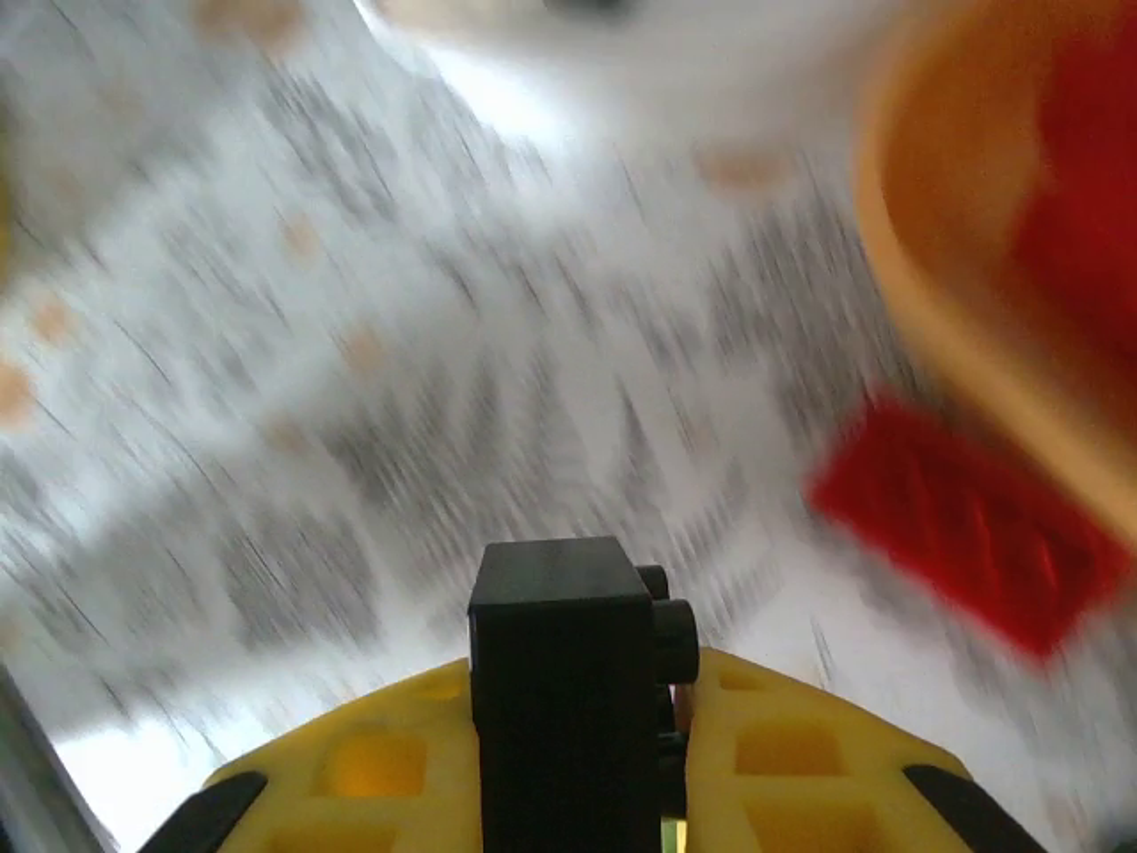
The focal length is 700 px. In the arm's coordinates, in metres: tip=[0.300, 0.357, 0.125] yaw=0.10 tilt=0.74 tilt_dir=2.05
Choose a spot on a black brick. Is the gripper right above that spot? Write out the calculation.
Black brick: pixel (569, 658)
Where the gripper would land: (703, 641)
Gap right in the image ~ 0.006 m, after correcting for the viewing angle (in raw pixels, the point is left of the landing spot)
Gap up in the image ~ 0.005 m, after correcting for the viewing angle (in raw pixels, the point is below the landing spot)
Image right, in the arm's axes = (cos(yaw), sin(yaw)) = (cos(0.10), sin(0.10)) = (0.995, 0.100)
Image up, in the arm's axes = (-sin(yaw), cos(yaw)) = (-0.100, 0.995)
Move = gap right * image right + gap up * image up = 0.006 * (0.995, 0.100) + 0.005 * (-0.100, 0.995) = (0.005, 0.006) m
Goal = tip + move = (0.300, 0.357) + (0.005, 0.006) = (0.305, 0.363) m
Distance to move = sqrt(0.005**2 + 0.006**2) = 0.008 m
Lined up (within 0.02 m)? 0.008 < 0.02, so yes
